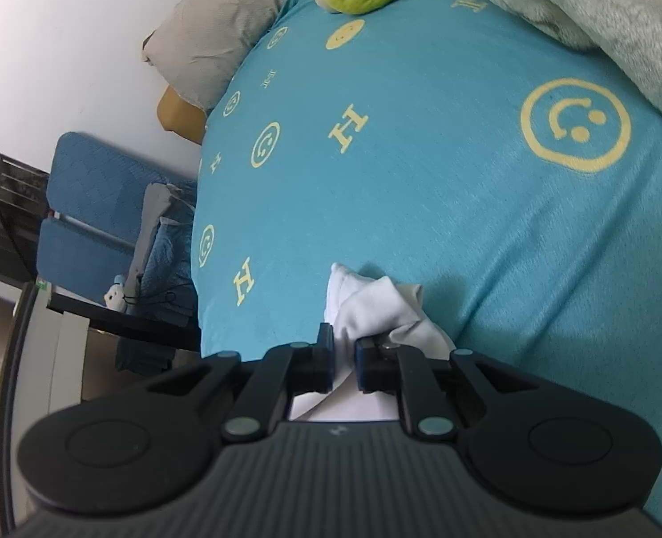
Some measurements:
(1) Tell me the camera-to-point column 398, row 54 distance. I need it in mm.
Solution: 279mm
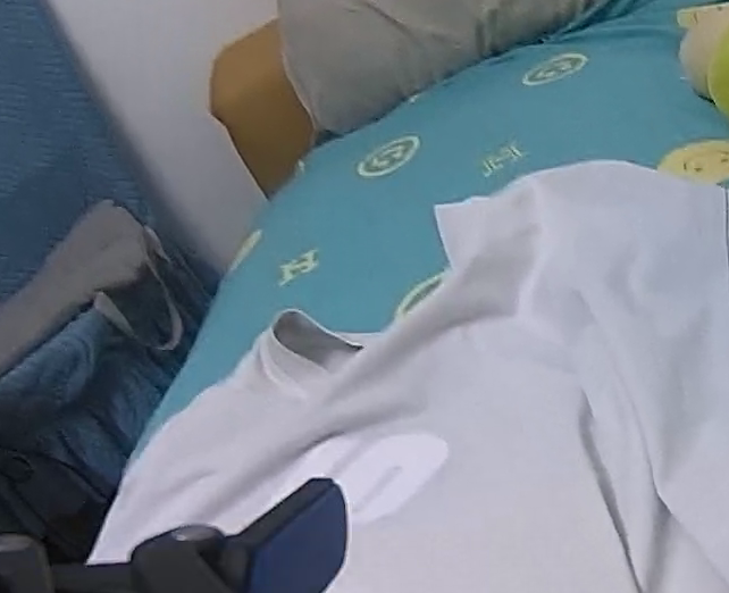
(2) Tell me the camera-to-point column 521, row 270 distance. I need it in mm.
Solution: 462mm
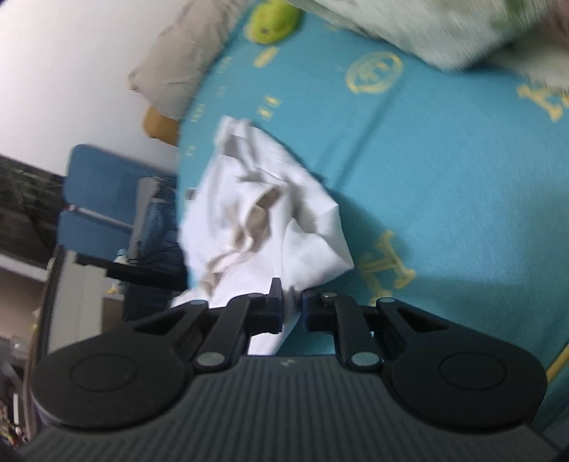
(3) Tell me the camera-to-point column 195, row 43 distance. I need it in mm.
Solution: 814mm
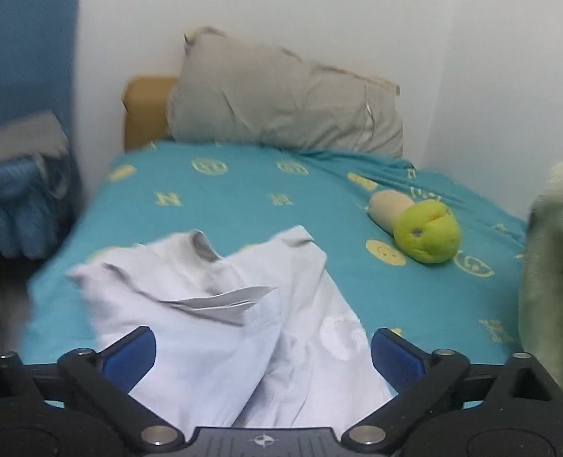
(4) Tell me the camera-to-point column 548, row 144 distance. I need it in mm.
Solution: 776mm
